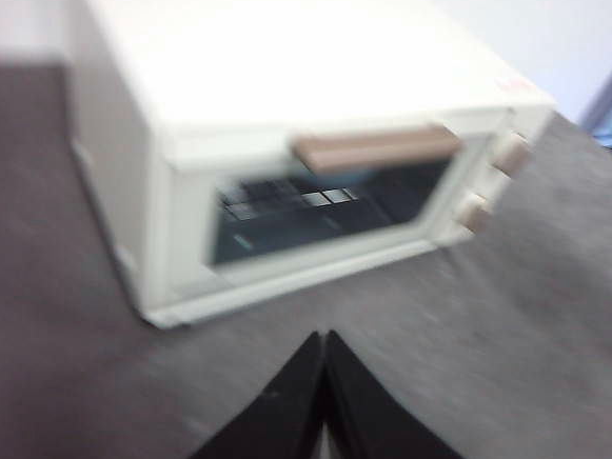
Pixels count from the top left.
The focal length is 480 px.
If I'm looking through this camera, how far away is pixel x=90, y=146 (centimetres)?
around 42.0 cm

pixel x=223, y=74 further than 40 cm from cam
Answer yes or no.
no

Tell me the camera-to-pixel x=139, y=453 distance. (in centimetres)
around 32.9 cm

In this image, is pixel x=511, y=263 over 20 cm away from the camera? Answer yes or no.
yes

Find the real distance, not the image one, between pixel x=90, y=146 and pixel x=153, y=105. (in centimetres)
around 19.5 cm

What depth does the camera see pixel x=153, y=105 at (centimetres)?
around 25.5 cm

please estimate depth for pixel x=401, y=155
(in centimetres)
around 32.1 cm

